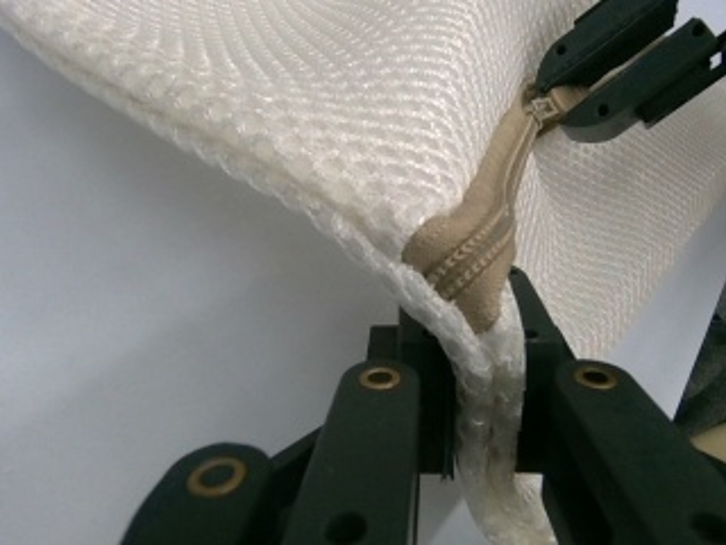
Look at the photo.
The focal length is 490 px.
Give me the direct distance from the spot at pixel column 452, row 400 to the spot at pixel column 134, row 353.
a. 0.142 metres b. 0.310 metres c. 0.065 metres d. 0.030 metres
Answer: c. 0.065 metres
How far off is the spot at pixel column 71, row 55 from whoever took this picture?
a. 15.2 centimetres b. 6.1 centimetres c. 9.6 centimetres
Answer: c. 9.6 centimetres
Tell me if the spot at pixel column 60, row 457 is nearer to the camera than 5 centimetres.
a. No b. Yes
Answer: a. No
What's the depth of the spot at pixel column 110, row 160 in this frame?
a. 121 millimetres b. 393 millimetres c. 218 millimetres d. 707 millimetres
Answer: a. 121 millimetres
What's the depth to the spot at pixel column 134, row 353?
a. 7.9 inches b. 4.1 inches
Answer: b. 4.1 inches
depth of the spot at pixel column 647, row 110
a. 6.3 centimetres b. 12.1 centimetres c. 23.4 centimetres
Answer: b. 12.1 centimetres
